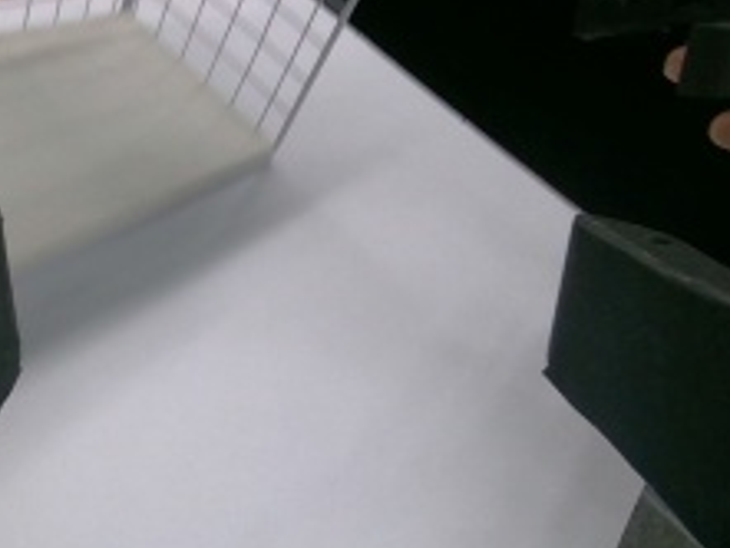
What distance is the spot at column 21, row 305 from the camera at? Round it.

roughly 31 centimetres

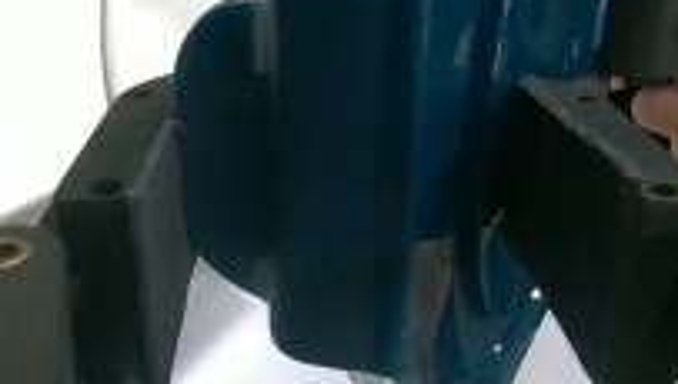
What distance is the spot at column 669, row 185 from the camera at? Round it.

roughly 8 centimetres

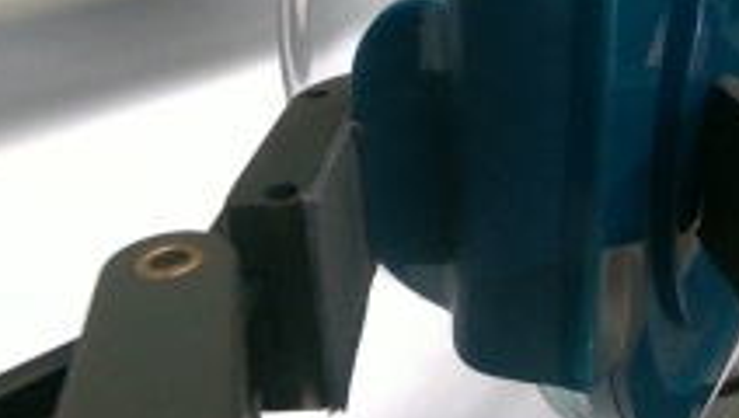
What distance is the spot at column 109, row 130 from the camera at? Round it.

roughly 29 centimetres

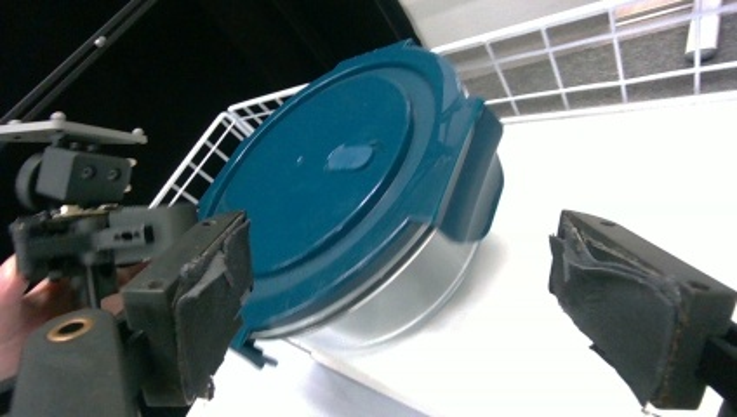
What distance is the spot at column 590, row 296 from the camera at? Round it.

roughly 8 centimetres

